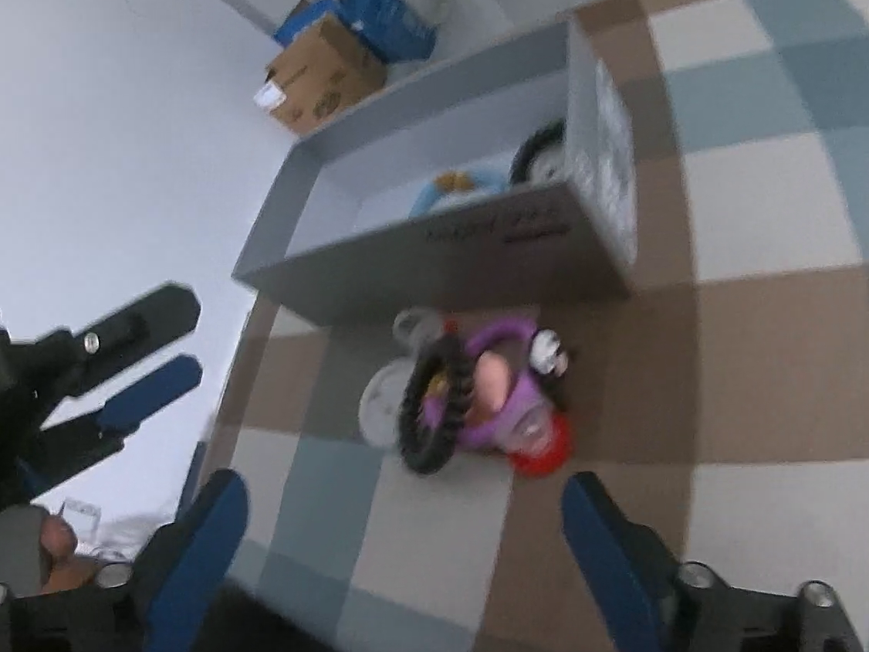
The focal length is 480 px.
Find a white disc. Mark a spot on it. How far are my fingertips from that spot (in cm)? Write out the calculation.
Where the fingertips would meet: pixel (411, 479), depth ~ 12.9 cm
White disc: pixel (383, 402), depth ~ 20.8 cm
Ahead = object depth - fingertip depth = 20.8 - 12.9 = 7.9 cm
Right of the fingertips ~ -1.2 cm
Down from the fingertips ~ -1.3 cm
Distance = sqrt(ahead**2 + right**2 + down**2) = sqrt(7.9**2 + (-1.2)**2 + (-1.3)**2) = 8.1 cm
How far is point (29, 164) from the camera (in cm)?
69.3
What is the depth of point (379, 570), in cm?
17.4
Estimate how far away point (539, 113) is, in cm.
19.4
